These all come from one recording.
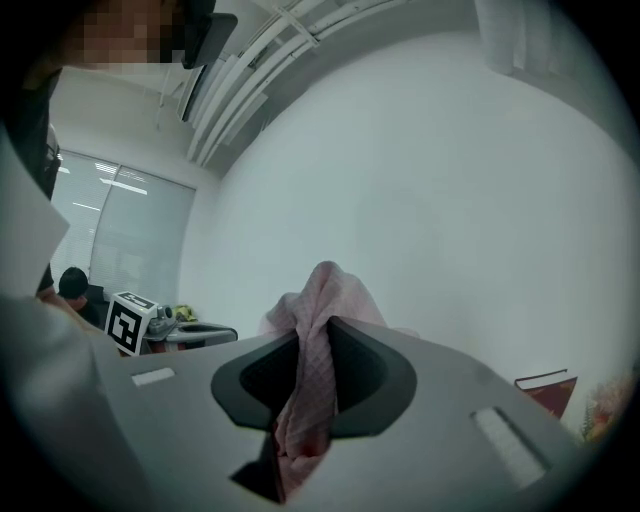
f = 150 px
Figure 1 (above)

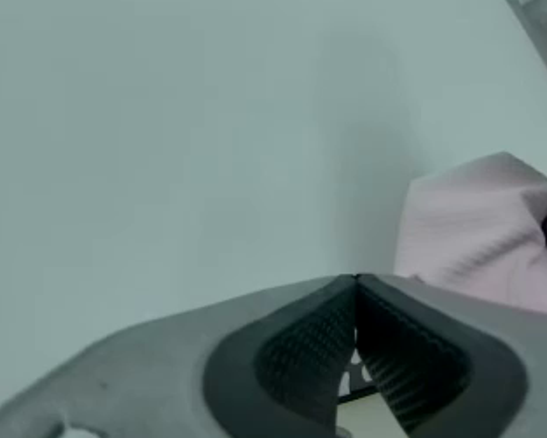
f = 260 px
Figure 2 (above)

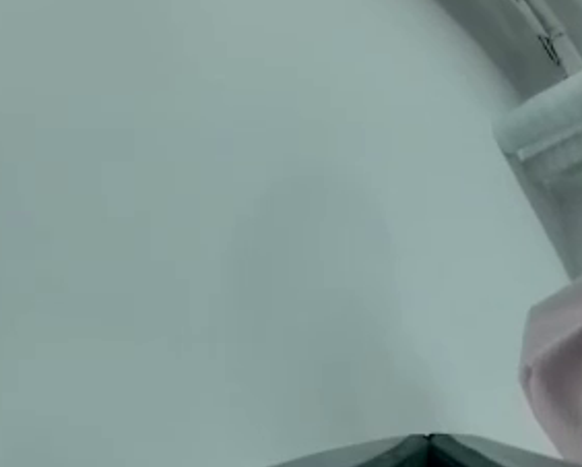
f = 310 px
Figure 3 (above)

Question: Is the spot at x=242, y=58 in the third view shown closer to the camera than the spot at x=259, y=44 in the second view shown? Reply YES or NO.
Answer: NO.

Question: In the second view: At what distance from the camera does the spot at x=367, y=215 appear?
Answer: 18 in.

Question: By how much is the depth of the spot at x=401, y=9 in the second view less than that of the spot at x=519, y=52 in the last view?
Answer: 32 in.

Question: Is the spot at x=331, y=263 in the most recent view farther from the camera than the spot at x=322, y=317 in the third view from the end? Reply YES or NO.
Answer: YES.

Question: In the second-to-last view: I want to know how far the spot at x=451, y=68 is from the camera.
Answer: 19 in.

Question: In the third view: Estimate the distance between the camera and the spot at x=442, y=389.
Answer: 16 in.

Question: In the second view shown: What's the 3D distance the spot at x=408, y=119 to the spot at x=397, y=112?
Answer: 1 in.

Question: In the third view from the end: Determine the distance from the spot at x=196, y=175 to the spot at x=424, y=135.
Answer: 92 in.

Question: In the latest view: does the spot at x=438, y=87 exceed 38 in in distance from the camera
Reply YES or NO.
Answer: NO.

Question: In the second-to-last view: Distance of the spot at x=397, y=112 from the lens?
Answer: 18 in.

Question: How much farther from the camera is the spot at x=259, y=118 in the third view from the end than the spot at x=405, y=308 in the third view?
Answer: 30 in.

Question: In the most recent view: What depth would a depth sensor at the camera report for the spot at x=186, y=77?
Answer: 17 in.

